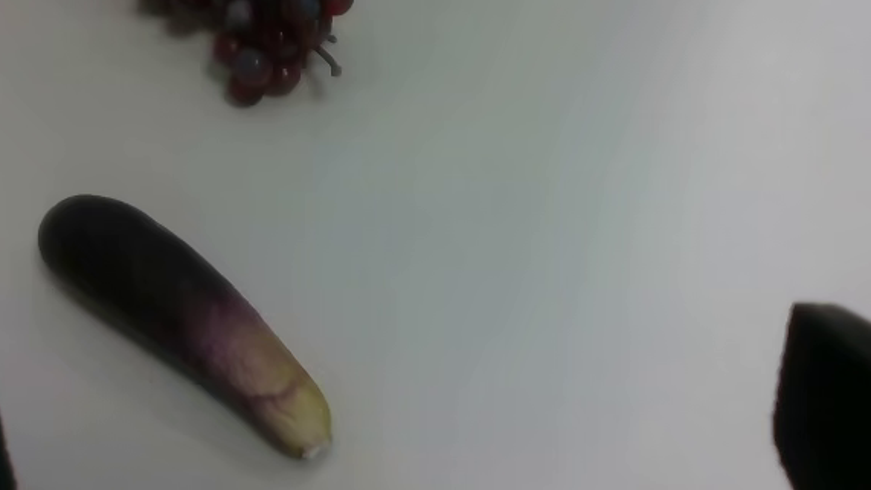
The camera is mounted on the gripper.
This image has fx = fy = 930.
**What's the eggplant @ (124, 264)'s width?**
I'd put it at 4 centimetres.

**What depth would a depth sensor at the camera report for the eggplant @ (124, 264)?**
39 centimetres.

